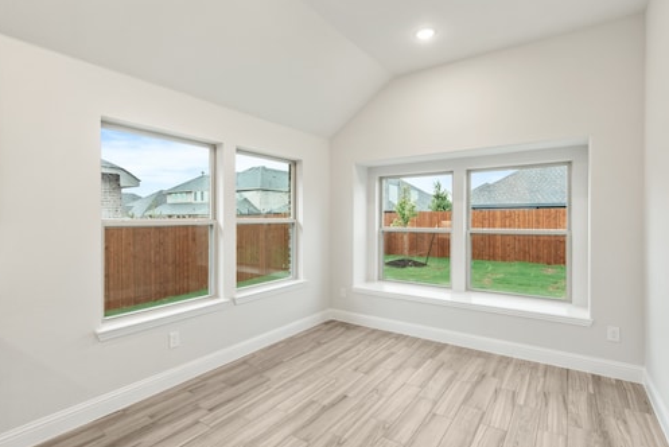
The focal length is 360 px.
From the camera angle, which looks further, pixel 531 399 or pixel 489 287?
pixel 489 287

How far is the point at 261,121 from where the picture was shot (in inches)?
145

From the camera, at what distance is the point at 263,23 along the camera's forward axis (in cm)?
272

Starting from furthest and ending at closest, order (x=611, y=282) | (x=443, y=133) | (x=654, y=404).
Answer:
(x=443, y=133) → (x=611, y=282) → (x=654, y=404)

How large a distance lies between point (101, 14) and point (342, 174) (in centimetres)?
299

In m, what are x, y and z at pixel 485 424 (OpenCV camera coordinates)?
(0.99, 1.33, 2.44)

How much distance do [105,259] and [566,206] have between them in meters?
4.18

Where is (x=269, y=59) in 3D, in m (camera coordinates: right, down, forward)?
(-0.56, -1.42, 3.07)

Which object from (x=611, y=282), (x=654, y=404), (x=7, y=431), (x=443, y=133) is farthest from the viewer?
(x=443, y=133)

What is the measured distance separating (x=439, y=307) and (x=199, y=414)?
8.44ft

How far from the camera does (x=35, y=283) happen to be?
6.97 feet

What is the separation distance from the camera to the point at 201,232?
10.8 feet

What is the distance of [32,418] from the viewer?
2113 millimetres

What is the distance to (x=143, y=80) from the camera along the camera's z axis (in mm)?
2617

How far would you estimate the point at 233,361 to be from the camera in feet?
11.0

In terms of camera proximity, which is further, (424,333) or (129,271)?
(424,333)

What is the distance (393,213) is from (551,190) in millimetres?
1776

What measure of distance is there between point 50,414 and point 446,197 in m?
4.03

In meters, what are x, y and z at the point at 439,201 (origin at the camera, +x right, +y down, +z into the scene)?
(1.26, -0.27, 4.39)

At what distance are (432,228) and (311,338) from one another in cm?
194

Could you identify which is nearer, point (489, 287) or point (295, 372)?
point (295, 372)

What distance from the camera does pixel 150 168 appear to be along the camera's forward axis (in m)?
2.85

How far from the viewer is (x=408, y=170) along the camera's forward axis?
4520mm
